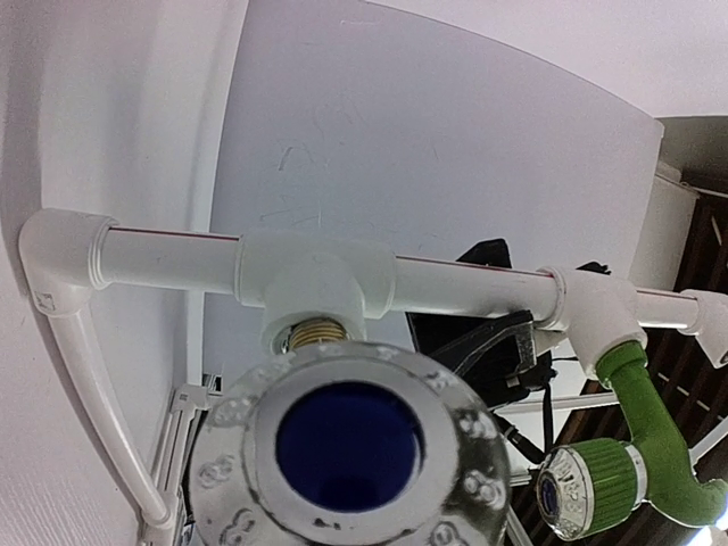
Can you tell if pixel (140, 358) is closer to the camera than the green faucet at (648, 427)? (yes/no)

No.

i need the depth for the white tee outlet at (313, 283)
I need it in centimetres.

14.0 cm.

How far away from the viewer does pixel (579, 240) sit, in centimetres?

77.2 cm.

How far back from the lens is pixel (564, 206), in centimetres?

74.0 cm.

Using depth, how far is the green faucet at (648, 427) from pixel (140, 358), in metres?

0.395 m.

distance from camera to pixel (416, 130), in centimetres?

64.8 cm.

